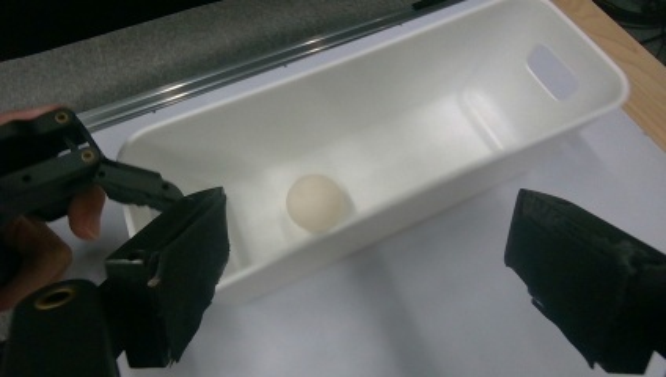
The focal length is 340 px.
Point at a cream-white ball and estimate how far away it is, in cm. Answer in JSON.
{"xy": [314, 195], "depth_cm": 26.9}
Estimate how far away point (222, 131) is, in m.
0.21
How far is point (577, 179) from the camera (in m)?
0.27
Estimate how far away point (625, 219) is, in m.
0.26
